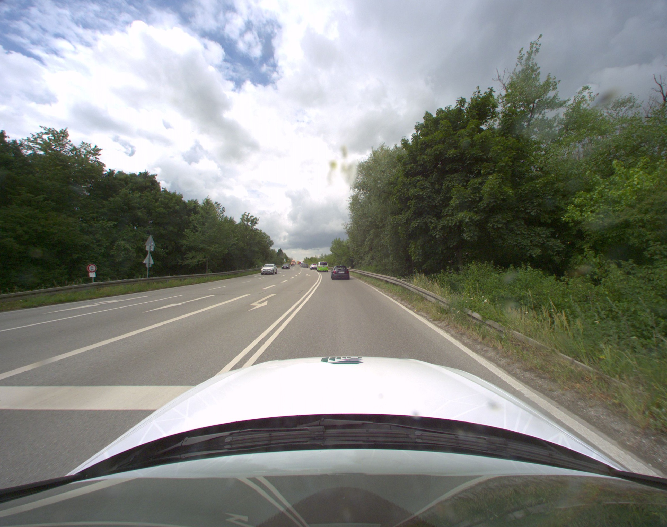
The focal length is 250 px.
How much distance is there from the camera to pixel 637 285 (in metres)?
5.21

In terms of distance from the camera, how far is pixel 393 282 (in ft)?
46.0

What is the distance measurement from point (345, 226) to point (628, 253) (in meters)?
20.6

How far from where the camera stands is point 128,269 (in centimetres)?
2627

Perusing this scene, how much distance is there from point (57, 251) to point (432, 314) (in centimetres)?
2878

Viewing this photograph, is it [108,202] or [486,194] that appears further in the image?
[108,202]

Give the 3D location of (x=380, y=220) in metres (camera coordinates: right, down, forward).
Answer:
(3.97, -3.85, 23.19)

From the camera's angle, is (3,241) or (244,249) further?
(244,249)

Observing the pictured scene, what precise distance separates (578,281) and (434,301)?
12.7 feet

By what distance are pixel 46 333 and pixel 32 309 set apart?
6297mm

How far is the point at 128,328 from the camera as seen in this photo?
623 centimetres

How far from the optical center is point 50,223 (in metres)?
19.7

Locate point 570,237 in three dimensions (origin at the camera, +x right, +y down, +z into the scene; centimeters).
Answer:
(1078, -111, 1161)

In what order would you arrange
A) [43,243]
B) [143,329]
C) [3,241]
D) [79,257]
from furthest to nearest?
[79,257] → [43,243] → [3,241] → [143,329]

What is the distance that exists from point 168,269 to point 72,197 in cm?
1209

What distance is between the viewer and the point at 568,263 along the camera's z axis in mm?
12435

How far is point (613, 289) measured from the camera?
198 inches

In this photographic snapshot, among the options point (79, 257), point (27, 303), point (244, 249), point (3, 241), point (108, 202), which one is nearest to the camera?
point (27, 303)

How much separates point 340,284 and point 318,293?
638 centimetres

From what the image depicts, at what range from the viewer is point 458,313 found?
18.3 feet

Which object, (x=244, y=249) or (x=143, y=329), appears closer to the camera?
(x=143, y=329)

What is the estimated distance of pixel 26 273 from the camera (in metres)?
18.9

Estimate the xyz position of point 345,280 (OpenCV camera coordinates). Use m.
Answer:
(0.72, 1.76, 23.50)
